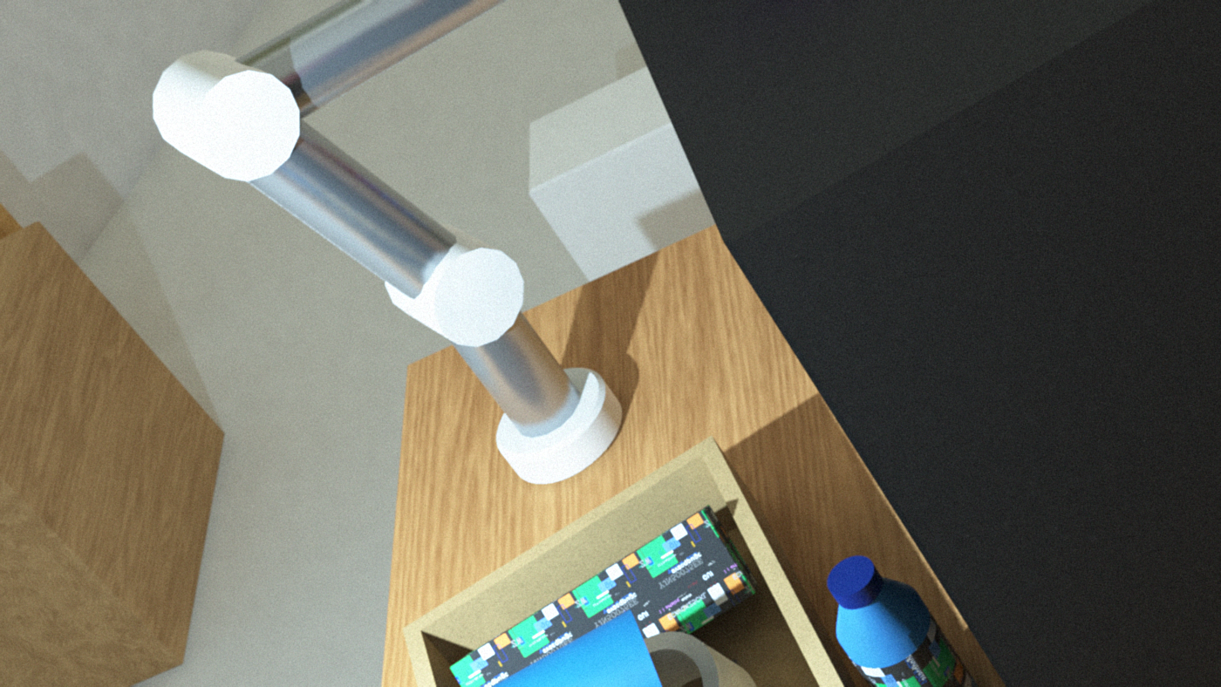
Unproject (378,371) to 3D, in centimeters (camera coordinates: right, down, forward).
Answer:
(-35.1, 4.3, 326.6)

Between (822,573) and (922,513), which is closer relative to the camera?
(922,513)

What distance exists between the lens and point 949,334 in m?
1.01

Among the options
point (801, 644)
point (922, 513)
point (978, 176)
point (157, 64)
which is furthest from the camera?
point (157, 64)

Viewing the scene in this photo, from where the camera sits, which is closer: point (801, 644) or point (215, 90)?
point (801, 644)

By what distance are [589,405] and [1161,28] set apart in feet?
2.66

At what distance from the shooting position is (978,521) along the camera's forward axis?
42.40 inches

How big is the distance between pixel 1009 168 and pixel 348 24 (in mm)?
657

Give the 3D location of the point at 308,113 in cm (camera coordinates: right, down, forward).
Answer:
(-21.1, -16.0, 150.6)

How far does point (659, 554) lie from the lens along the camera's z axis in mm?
1429

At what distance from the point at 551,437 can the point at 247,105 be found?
1.246 feet

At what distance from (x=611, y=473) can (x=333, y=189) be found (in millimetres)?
322

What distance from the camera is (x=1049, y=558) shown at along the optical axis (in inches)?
43.26

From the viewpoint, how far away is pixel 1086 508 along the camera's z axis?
1.08m

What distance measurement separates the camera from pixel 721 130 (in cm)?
103.6

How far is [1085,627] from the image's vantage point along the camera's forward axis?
1.13 meters

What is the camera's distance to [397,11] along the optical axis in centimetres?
150.6
